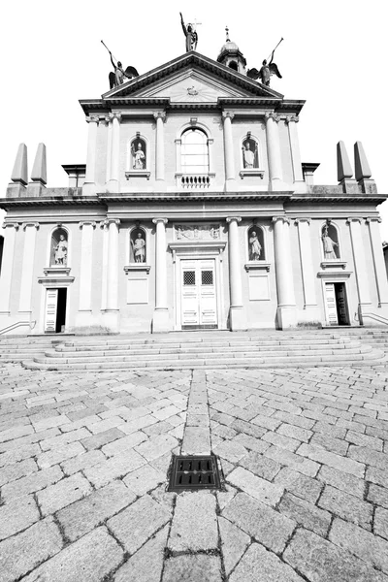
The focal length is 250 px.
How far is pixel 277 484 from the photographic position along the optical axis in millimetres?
2139

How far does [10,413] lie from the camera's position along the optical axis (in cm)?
367

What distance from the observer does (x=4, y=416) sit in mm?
3568

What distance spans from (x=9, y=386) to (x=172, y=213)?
31.7ft

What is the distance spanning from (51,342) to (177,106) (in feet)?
44.4

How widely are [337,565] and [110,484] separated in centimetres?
170

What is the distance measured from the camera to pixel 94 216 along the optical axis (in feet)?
42.2

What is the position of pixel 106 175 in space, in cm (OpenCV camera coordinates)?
(-464, -613, 1334)

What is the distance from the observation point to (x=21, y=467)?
241cm

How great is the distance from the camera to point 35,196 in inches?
510

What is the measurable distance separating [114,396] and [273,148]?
14356mm

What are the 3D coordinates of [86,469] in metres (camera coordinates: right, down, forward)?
(-0.99, 1.66, 2.34)

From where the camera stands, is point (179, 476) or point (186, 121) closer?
point (179, 476)

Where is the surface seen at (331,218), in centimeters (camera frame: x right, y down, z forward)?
(734, -387, 1348)

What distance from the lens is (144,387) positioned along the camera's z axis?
16.3 feet

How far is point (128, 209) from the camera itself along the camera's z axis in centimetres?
1238

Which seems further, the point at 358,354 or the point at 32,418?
the point at 358,354

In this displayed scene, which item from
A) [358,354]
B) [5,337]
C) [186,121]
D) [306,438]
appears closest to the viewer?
[306,438]

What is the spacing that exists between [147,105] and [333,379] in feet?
51.0

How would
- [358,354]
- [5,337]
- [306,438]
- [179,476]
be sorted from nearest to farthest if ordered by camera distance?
[179,476]
[306,438]
[358,354]
[5,337]

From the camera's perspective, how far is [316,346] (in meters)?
7.96

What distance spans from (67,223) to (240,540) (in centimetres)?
1417

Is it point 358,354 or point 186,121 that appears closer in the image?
point 358,354
